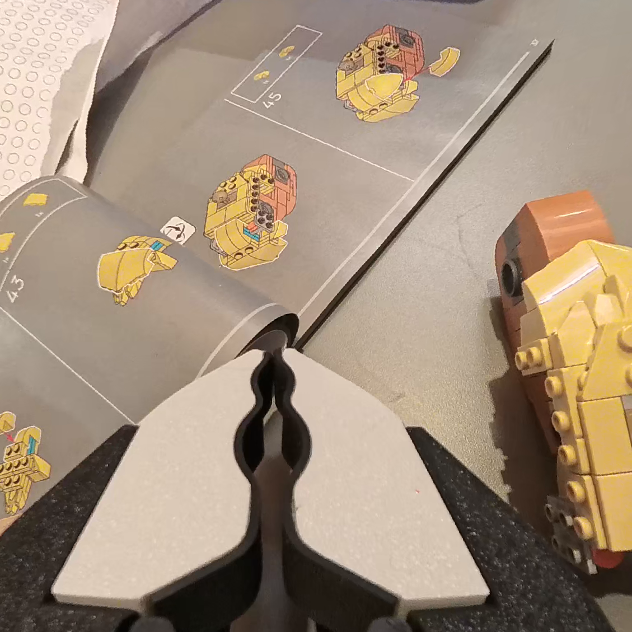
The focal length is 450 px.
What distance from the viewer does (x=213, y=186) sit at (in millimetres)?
223

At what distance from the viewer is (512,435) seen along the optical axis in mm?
150

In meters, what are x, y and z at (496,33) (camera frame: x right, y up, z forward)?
(0.081, 0.126, 0.243)

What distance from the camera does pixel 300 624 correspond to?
127mm

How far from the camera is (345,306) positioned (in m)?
0.184

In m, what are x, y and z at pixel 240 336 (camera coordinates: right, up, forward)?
(-0.025, -0.008, 0.144)

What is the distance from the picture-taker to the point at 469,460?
147 mm

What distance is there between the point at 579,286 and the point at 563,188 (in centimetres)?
9.3

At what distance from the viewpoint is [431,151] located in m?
0.213

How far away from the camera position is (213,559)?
6.1 cm

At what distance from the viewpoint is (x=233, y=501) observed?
72 mm

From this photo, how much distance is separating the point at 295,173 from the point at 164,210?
2.51 inches

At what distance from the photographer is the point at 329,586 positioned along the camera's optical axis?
2.44 inches

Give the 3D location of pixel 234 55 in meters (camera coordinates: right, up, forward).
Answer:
(-0.048, 0.140, 0.275)
